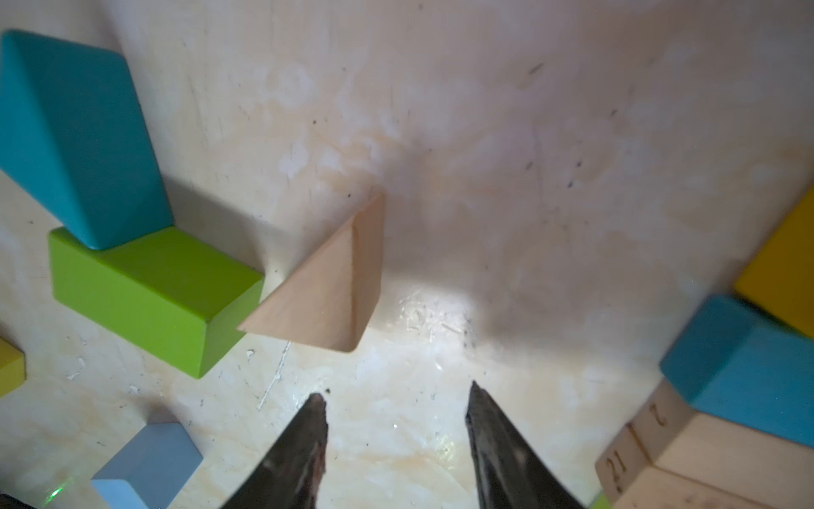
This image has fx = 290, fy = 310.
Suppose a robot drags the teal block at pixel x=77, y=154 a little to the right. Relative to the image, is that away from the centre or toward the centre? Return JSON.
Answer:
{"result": "toward the centre"}
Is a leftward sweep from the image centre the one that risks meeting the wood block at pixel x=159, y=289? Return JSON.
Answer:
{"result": "yes"}
